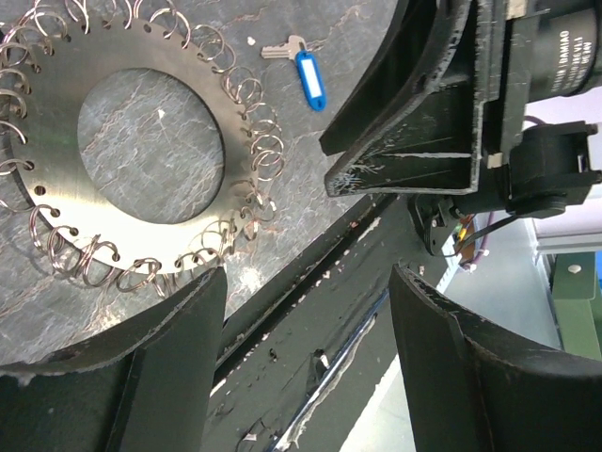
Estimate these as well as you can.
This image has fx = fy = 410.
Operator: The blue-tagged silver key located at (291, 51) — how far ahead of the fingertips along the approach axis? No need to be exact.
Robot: About 226 mm
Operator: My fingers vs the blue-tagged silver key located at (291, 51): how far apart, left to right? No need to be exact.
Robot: Left 15 mm
